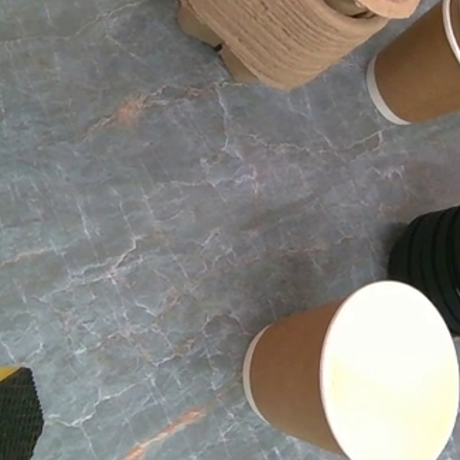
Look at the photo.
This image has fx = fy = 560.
Starting at the middle of the photo, does the path to the kraft cup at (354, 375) head away from or towards the right border?
Options: away from | towards
towards
Turned upside down by a half turn, would the image show the kraft cup in its left half?
Options: yes | no
yes
